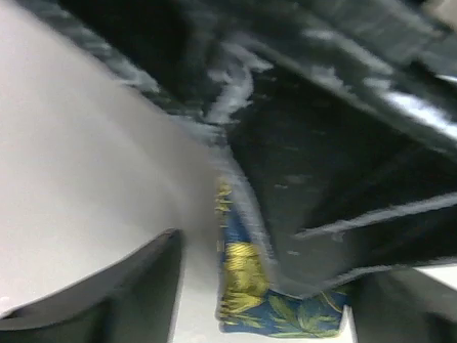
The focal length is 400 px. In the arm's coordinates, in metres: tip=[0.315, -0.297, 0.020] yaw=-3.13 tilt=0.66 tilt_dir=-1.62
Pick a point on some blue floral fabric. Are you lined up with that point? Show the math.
Blue floral fabric: at (251, 308)
Going straight down, the gripper lands at: (260, 238)
Offset right in the image: about -0.004 m
Offset up in the image: about -0.012 m
Image right, in the arm's axes = (cos(yaw), sin(yaw)) = (cos(-3.13), sin(-3.13)) = (-1.000, -0.012)
Image up, in the arm's axes = (-sin(yaw), cos(yaw)) = (0.012, -1.000)
Move = offset right * image right + offset up * image up = -0.004 * (-1.000, -0.012) + (-0.012) * (0.012, -1.000) = (0.004, 0.012) m
Target = tip + move = (0.315, -0.297) + (0.004, 0.012) = (0.319, -0.285) m
Length of the move = sqrt(0.004^2 + 0.012^2) = 0.013 m
Lined up (within 0.02 m)? 0.013 < 0.02, so yes
